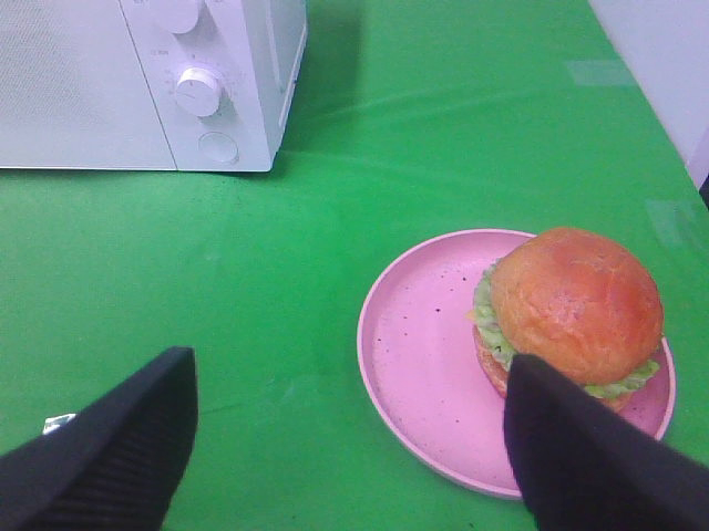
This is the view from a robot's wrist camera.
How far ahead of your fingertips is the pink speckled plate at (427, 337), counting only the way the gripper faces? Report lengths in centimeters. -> Approx. 26.0 cm.
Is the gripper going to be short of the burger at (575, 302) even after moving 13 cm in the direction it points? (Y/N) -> Y.
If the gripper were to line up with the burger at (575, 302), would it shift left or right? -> Right.
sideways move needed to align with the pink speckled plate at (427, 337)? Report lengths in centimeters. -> 5.9 cm right, more or less.
